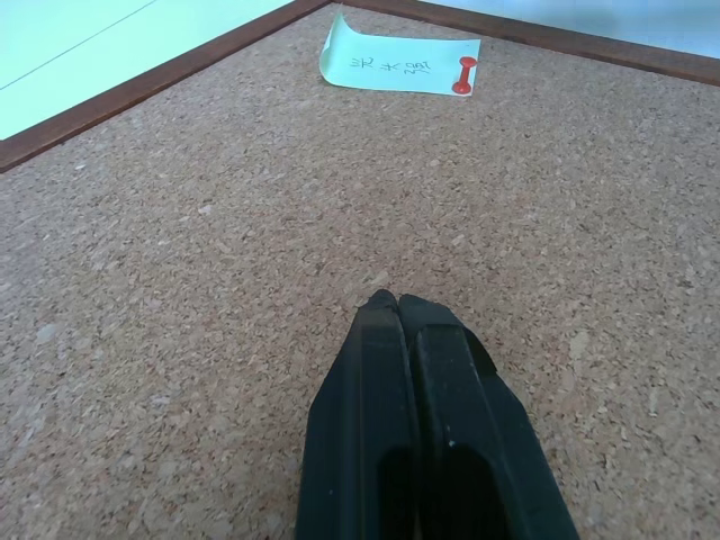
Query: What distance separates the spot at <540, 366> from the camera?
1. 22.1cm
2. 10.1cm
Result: 2
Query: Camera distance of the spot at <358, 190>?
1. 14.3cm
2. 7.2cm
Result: 1
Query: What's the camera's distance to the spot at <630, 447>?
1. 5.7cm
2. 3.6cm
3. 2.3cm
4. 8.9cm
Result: 4
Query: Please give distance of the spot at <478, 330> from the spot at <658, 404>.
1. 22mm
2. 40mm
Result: 2
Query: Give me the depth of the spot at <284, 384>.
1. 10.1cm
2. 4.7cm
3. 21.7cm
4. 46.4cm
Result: 1
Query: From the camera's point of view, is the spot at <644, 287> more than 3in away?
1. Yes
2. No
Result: 1
